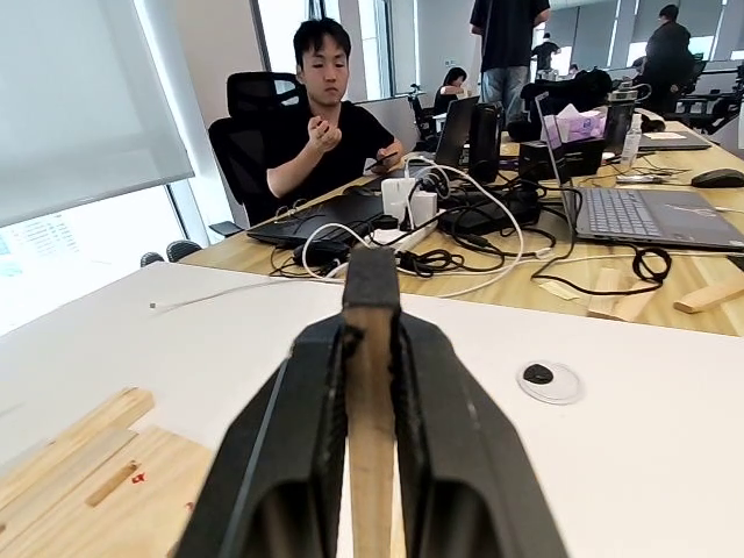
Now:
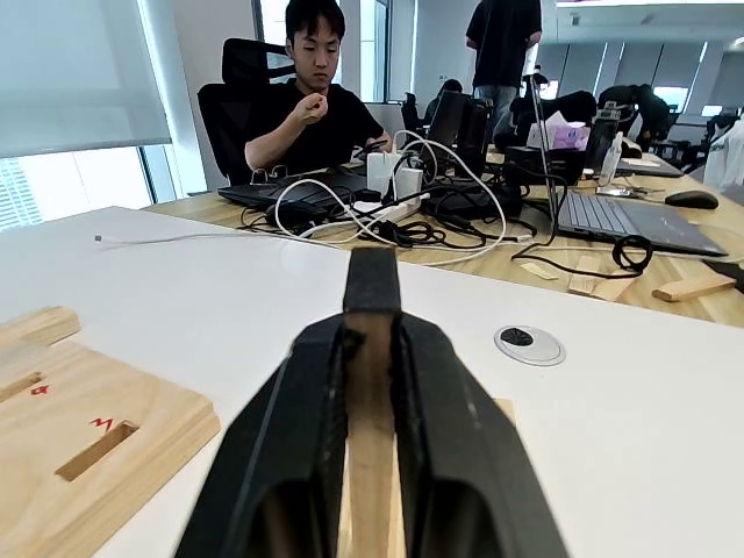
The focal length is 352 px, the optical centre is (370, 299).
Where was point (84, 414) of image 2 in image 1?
[178, 498]
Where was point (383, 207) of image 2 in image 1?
[401, 237]
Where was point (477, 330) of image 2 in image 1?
[499, 371]
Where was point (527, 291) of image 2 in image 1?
[546, 319]
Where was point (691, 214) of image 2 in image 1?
[718, 196]
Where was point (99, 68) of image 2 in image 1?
[121, 115]
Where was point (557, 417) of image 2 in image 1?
[577, 460]
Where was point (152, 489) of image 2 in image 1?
out of view
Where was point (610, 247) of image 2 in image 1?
[632, 253]
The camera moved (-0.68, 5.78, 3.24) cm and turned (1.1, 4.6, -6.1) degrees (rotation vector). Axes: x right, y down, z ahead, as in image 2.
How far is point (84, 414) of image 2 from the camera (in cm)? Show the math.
Same point in image 1: (178, 498)
Lens distortion: small
With the camera's turn undone = (178, 498) rotated by (-1.1, -4.6, 6.1) degrees = (115, 493)
Disparity in y = 493 - 414 = 79 px
Pixels from centre = 493 - 299 = 194 px
Depth = (focal length * move down - pixels from centre * move ahead) / disparity = (352 * 5.78 - 194 * 3.24) / 79 = (2034.56 - 628.56) / 79 = 1406 / 79 = 17.8 cm
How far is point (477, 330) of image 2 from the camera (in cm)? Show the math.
Same point in image 1: (499, 371)
Lens distortion: small
With the camera's turn undone = (499, 371) rotated by (-1.1, -4.6, 6.1) degrees = (460, 388)
Disparity in y = 388 - 330 = 58 px
Pixels from centre = 388 - 299 = 89 px
Depth = (focal length * move down - pixels from centre * move ahead) / disparity = (352 * 5.78 - 89 * 3.24) / 58 = (2034.56 - 288.36) / 58 = 1746.2 / 58 = 30.1 cm
